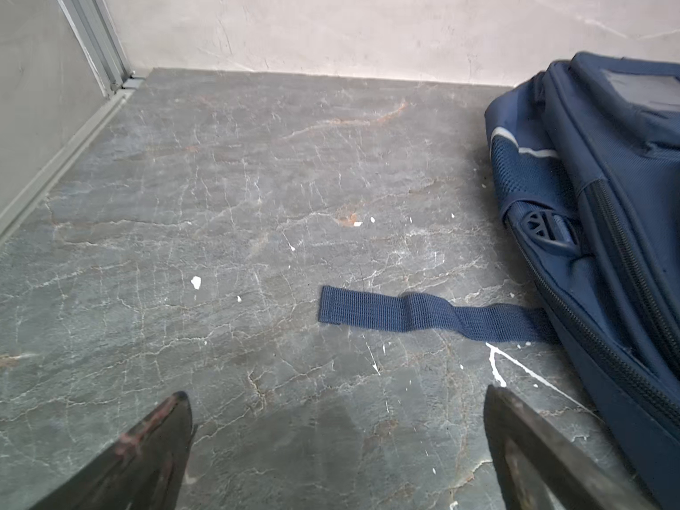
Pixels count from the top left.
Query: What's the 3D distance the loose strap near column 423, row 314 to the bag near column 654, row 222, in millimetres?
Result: 148 millimeters.
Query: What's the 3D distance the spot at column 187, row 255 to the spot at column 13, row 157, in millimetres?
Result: 263 millimeters.
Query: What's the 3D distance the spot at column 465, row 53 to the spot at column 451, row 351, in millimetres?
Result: 427 millimeters.
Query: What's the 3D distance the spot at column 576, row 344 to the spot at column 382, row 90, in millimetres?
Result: 352 millimeters.
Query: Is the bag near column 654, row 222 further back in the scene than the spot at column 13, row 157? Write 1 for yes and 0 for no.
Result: 0
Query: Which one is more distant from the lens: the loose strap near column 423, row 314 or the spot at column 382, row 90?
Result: The spot at column 382, row 90.
